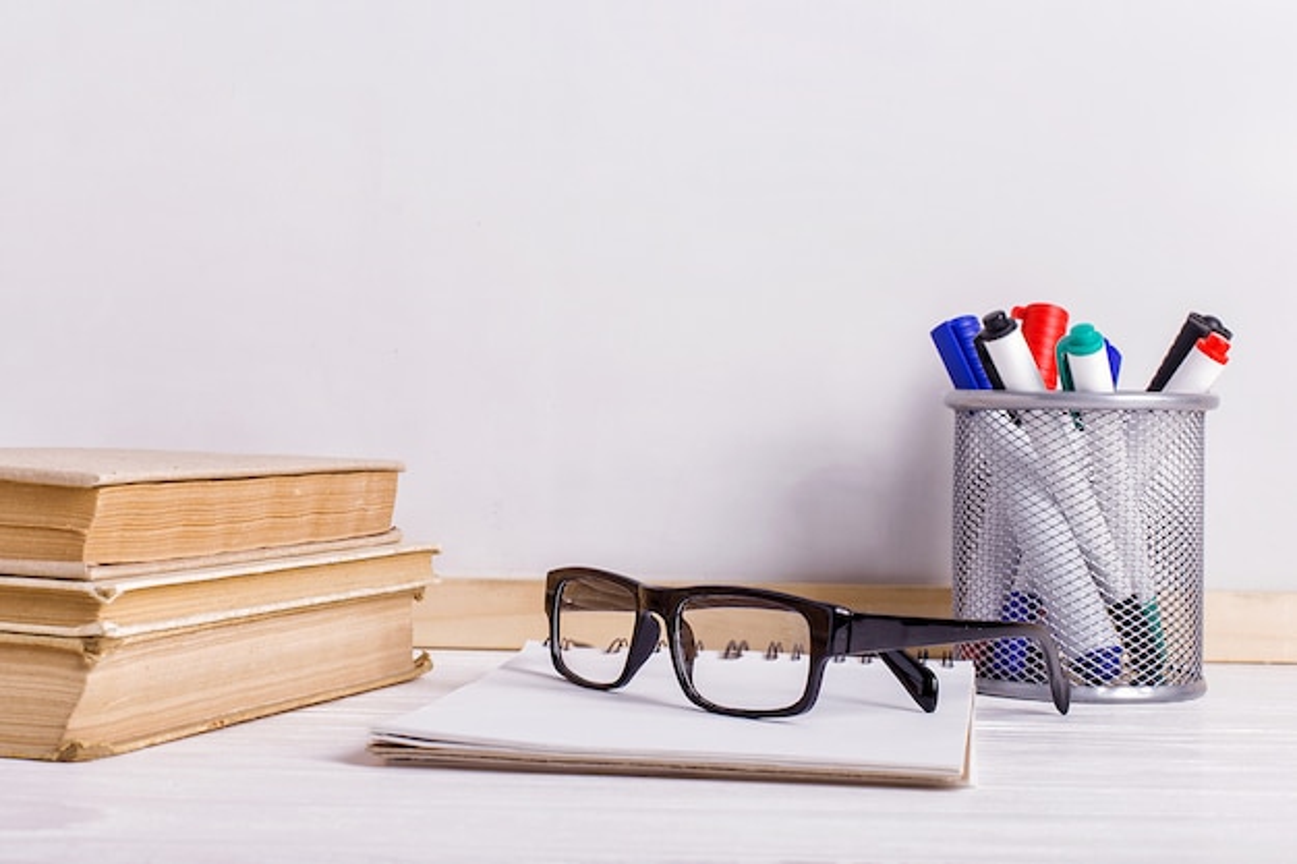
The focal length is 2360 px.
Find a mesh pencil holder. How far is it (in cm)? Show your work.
Position in the image: (1082, 539)
Endpoints: (1053, 394), (1115, 701)
Apparent span = sqrt((1115 - 1053)^2 + (701 - 394)^2) = 313 px
Real span: about 10.1 cm
Distance = focal length * real span / apparent span = 2360 * 10.1 / 313 = 76.2 cm
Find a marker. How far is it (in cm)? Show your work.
Position in the image: (1053, 510)
Endpoints: (999, 311), (1099, 680)
Apparent span = sqrt((1099 - 999)^2 + (680 - 311)^2) = 382 px
Real span: about 12.3 cm
Distance = focal length * real span / apparent span = 2360 * 12.3 / 382 = 76.0 cm
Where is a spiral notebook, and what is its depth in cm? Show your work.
Position in the image: (688, 734)
Endpoints: (373, 730), (970, 734)
Apparent span = sqrt((970 - 373)^2 + (734 - 730)^2) = 597 px
Real span: about 16.6 cm
Distance = focal length * real span / apparent span = 2360 * 16.6 / 597 = 65.6 cm
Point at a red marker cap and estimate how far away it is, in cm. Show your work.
Position in the image: (1043, 336)
Endpoints: (1036, 303), (1053, 388)
Apparent span = sqrt((1053 - 1036)^2 + (388 - 303)^2) = 87 px
Real span: about 2.9 cm
Distance = focal length * real span / apparent span = 2360 * 2.9 / 87 = 78.7 cm
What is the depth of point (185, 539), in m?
0.690
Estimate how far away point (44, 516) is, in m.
0.659
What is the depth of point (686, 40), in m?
0.875
